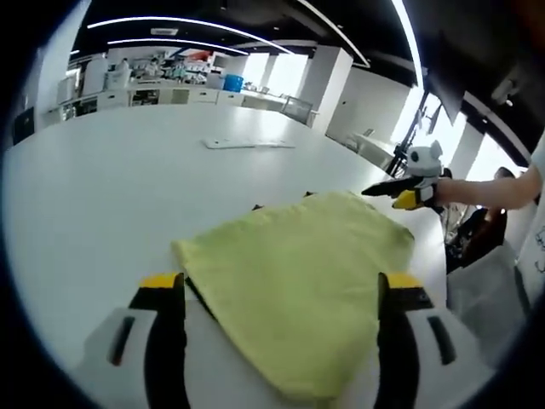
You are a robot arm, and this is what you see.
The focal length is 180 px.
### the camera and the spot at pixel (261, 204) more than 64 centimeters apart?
No

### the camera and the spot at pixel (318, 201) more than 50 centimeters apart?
No

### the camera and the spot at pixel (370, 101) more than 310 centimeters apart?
Yes

